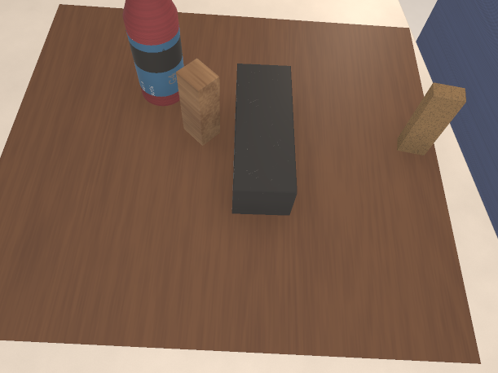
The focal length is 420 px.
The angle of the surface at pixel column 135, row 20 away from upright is 21 deg.
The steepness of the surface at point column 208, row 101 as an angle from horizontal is 90 deg.
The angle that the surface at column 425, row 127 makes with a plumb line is 0 deg.
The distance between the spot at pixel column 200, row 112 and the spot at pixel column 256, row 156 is 6.3 centimetres.
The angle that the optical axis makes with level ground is 62 deg.
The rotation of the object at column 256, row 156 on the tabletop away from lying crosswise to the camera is 89 deg.
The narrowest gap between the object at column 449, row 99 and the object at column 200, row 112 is 17.8 centimetres.
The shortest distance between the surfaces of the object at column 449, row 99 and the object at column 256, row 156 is 11.1 centimetres.
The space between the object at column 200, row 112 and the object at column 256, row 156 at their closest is 1.5 centimetres.
